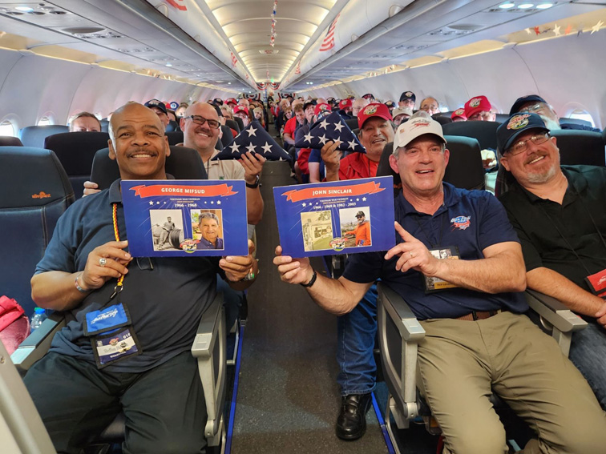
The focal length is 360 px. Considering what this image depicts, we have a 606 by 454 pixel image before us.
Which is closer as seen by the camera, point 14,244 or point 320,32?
point 14,244

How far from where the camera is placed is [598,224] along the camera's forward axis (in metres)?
2.31

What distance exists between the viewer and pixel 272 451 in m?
2.22

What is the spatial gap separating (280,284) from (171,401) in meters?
2.59

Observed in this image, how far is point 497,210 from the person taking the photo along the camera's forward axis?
2.13m

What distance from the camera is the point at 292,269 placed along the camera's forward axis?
1.72 m

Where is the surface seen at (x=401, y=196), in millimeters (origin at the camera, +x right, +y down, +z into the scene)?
(603, -186, 2217)

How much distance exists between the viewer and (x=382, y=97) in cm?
1783

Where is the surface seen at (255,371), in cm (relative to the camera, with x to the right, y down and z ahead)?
(-38, 114, 286)

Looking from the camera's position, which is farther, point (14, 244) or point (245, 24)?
point (245, 24)

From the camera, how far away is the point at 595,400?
1.62m

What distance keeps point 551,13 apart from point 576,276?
168 inches

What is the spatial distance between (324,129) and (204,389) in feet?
7.59

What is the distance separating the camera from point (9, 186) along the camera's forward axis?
2209 mm

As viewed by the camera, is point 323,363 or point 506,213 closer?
point 506,213

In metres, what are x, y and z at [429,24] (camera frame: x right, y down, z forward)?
(1.79, -2.87, 5.14)

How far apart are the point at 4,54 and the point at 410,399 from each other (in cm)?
822

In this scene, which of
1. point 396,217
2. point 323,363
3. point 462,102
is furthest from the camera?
point 462,102

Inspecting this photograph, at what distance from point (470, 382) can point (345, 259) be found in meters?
1.54

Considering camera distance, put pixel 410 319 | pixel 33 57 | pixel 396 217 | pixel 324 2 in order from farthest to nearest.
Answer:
pixel 324 2 → pixel 33 57 → pixel 396 217 → pixel 410 319

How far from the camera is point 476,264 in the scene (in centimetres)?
182

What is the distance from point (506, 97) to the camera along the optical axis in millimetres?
9250

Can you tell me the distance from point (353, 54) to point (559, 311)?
8359mm
